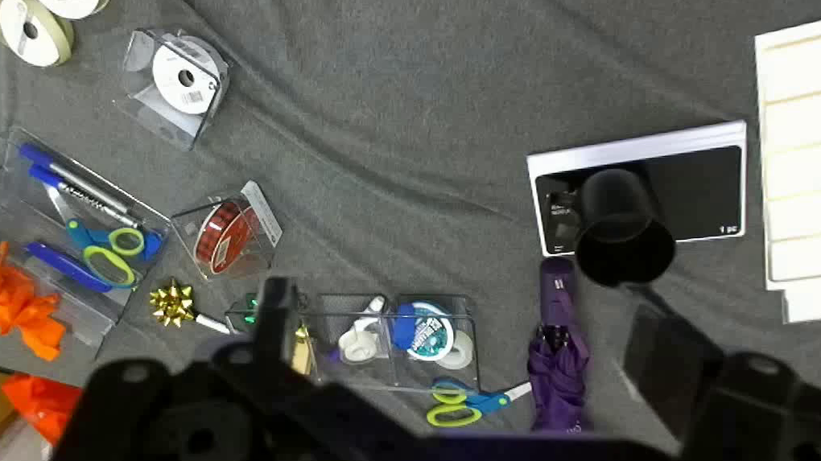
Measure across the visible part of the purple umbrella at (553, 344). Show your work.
Actual span ≈ 6.6 cm
Endpoints: (531, 342), (587, 347)
Span in pixels = √((587 - 531)² + (347 - 342)²) = 56 px
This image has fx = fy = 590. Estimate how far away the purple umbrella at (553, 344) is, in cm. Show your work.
Distance = focal length × actual span / span in pixels = 590 × 6.6 / 56 = 69.5 cm
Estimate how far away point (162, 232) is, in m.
0.820
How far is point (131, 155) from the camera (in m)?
0.778
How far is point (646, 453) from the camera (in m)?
0.093
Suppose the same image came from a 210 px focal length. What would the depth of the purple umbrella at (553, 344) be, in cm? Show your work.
Distance = focal length × actual span / span in pixels = 210 × 6.6 / 56 = 24.8 cm
